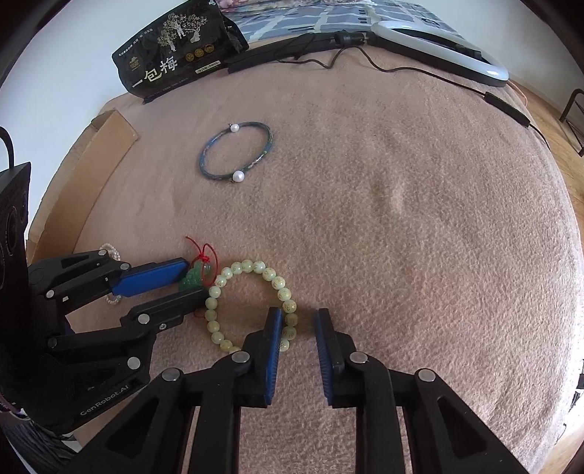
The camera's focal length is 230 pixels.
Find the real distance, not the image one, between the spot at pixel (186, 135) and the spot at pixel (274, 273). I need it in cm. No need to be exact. 20 cm.
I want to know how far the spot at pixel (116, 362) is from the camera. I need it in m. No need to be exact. 0.07 m.
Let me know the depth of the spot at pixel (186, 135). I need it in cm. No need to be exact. 22 cm.
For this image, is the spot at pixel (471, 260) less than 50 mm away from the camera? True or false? False.
